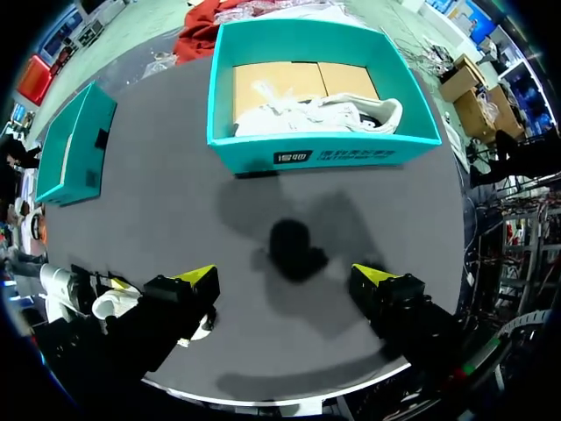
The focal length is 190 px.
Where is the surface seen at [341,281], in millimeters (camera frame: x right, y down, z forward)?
(111, 154, 328)

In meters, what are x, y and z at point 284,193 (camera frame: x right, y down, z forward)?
(0.000, -0.016, 0.340)

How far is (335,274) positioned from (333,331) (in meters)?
0.135

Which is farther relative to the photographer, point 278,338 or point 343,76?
point 343,76

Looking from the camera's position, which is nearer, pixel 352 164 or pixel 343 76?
pixel 352 164

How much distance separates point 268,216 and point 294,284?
0.137 m

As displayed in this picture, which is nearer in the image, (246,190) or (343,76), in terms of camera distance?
(246,190)

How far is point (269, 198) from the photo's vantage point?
13.28 inches

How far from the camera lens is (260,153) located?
0.809 feet

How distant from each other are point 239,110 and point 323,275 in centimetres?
37.1

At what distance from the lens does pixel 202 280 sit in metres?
0.086

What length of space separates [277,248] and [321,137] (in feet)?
0.683

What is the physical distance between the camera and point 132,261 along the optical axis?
30.5 cm

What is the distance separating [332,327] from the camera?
12.47 inches

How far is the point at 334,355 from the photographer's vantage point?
30.9cm

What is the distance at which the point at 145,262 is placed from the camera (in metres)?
0.308

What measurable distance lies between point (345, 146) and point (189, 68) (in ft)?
1.526

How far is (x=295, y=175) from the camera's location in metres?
0.344

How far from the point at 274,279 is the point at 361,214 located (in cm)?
20.8

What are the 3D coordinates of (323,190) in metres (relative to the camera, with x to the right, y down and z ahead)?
(0.074, -0.021, 0.344)

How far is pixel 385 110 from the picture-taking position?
270mm
